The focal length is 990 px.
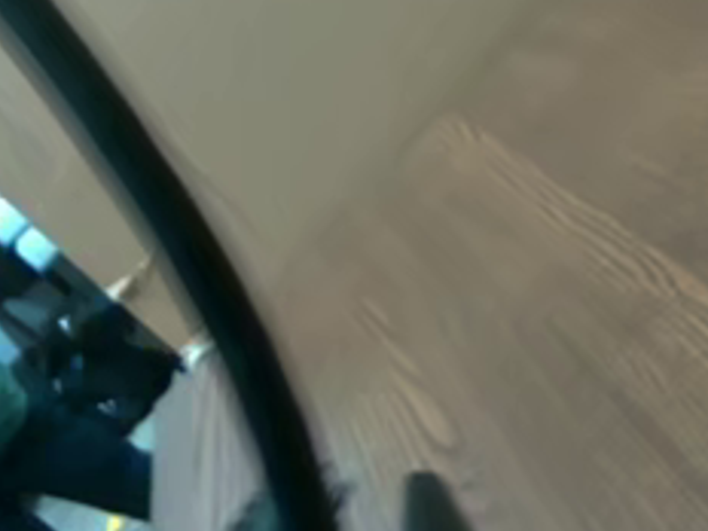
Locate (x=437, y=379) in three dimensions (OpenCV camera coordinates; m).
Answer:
(0.055, 0.073, 0.660)

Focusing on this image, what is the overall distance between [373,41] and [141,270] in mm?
344

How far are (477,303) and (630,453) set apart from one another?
0.219 m

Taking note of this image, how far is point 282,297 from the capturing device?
98.1cm

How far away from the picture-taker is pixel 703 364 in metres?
0.482

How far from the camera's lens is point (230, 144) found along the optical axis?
1032 millimetres

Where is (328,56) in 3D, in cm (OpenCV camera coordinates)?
(-2.7, -21.8, 101.9)

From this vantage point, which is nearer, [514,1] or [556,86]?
[556,86]

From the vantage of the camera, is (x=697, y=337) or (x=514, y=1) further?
(x=514, y=1)

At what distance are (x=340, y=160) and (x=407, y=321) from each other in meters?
0.346

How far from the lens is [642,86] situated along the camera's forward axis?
0.715 metres

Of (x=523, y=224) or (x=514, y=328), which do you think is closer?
(x=514, y=328)

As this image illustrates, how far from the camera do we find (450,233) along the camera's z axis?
79.2cm

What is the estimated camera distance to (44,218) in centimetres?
103.1

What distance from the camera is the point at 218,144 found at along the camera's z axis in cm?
103.1

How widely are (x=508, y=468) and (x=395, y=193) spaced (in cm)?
43.7

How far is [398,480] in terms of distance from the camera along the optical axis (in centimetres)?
61.4
